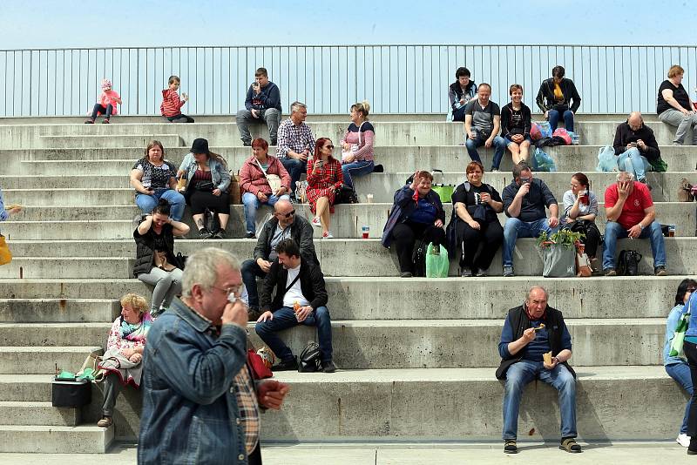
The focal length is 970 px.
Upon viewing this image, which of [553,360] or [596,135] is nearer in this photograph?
[553,360]

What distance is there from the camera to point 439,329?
984cm

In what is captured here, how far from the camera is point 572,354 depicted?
391 inches

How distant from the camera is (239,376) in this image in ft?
12.7

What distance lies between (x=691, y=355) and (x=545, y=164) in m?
5.68

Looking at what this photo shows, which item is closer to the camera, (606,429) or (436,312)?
(606,429)

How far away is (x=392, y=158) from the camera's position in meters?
14.2

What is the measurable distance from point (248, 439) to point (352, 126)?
33.0 ft

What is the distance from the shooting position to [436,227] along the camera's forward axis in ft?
37.0

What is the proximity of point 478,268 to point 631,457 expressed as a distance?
3.50 meters

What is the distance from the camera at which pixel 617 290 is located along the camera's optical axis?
10633 mm

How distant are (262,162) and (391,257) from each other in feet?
7.13

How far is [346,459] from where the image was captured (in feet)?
26.9

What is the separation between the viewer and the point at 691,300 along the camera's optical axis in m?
8.47

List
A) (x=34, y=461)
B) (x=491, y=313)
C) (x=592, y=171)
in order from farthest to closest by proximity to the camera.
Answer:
1. (x=592, y=171)
2. (x=491, y=313)
3. (x=34, y=461)

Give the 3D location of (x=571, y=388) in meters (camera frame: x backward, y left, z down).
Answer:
(-8.66, -1.99, 1.39)

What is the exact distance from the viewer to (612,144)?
15.3 meters

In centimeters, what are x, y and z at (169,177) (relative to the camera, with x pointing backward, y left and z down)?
(-1228, 227, -70)

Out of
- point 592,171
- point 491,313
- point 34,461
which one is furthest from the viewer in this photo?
point 592,171

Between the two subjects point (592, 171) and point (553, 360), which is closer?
point (553, 360)

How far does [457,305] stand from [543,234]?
142 centimetres

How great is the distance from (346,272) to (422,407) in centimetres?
282

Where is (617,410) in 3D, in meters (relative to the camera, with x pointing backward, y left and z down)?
(-8.98, -2.49, 1.65)
